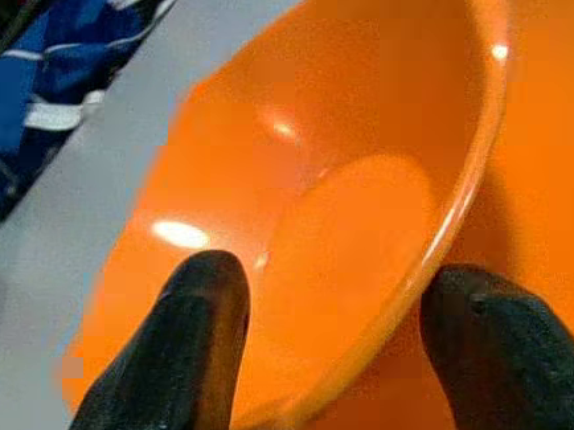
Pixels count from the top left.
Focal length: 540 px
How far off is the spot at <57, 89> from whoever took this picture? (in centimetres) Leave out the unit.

76.3

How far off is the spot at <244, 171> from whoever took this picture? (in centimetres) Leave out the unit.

22.6

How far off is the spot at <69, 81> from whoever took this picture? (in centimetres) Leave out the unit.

77.1

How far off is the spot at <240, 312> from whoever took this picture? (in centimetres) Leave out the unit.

9.2

